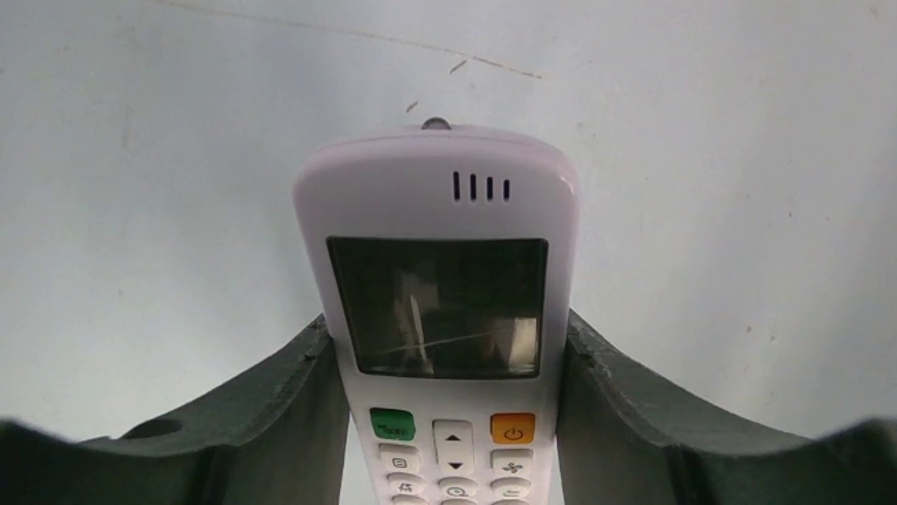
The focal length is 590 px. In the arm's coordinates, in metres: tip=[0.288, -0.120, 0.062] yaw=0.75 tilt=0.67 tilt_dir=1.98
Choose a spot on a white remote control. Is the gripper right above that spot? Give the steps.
White remote control: pixel (439, 290)
Where the gripper would land: (456, 323)
Gap right in the picture ~ -0.013 m
Gap up in the picture ~ 0.021 m
Picture right, in the arm's axes = (cos(yaw), sin(yaw)) = (cos(0.75), sin(0.75)) = (0.732, 0.682)
Picture up, in the arm's axes = (-sin(yaw), cos(yaw)) = (-0.682, 0.732)
Move = gap right * picture right + gap up * picture up = -0.013 * (0.732, 0.682) + 0.021 * (-0.682, 0.732) = (-0.024, 0.007) m
Goal = tip + move = (0.288, -0.120) + (-0.024, 0.007) = (0.264, -0.113) m
Distance to move = sqrt((-0.024)**2 + 0.007**2) = 0.025 m
Lined up (within 0.02 m)? 0.025 >= 0.02, so no
